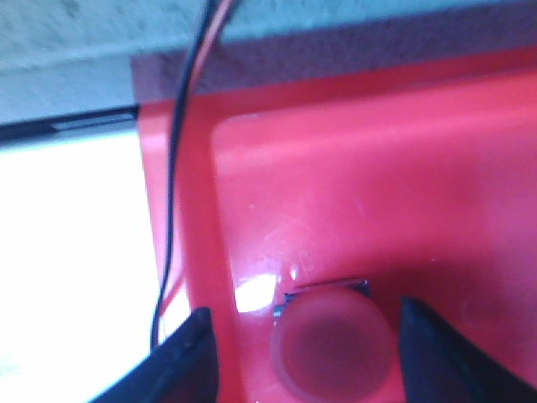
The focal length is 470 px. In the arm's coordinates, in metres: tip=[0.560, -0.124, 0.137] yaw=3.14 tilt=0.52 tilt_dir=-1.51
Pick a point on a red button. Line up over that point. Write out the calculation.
Red button: at (330, 342)
Spot straight below the gripper: (317, 331)
Offset right in the picture ~ 0.004 m
Offset up in the picture ~ -0.003 m
Picture right, in the arm's axes = (cos(yaw), sin(yaw)) = (cos(3.14), sin(3.14)) = (-1.000, 0.002)
Picture up, in the arm's axes = (-sin(yaw), cos(yaw)) = (-0.002, -1.000)
Move = offset right * picture right + offset up * picture up = 0.004 * (-1.000, 0.002) + (-0.003) * (-0.002, -1.000) = (-0.004, 0.003) m
New position = tip + move = (0.560, -0.124) + (-0.004, 0.003) = (0.556, -0.121) m
Distance to move = sqrt((-0.004)**2 + 0.003**2) = 0.005 m
Lined up already (within 0.02 m)? 0.005 < 0.02, so yes
